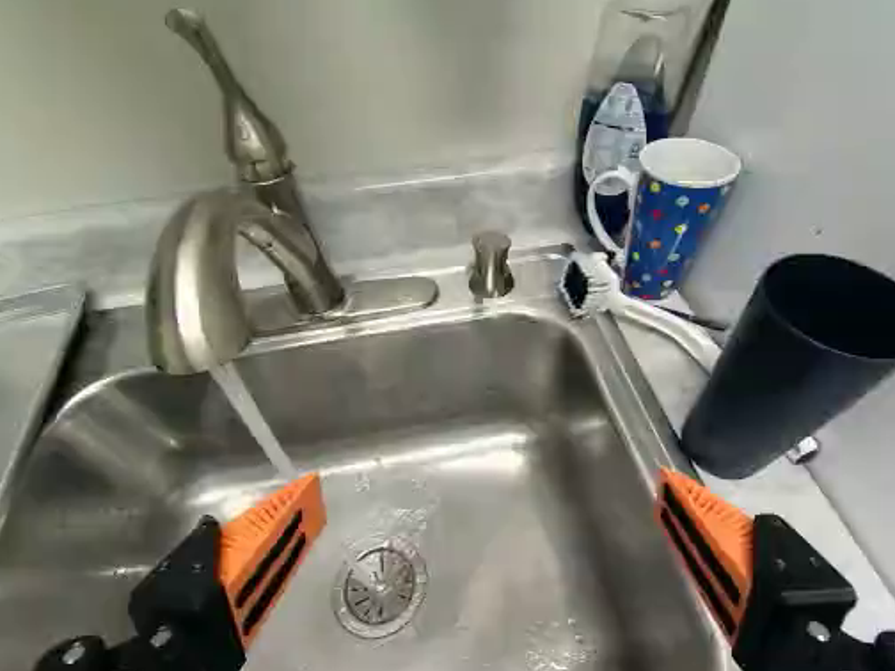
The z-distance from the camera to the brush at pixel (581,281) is 44.0 centimeters.
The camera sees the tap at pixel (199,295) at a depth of 21.5 centimeters.
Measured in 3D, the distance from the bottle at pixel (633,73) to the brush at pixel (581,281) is 19.4 centimeters.
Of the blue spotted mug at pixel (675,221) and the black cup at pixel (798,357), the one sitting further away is the blue spotted mug.
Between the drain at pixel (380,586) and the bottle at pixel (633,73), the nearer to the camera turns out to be the bottle.
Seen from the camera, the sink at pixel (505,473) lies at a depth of 57.5 centimeters.
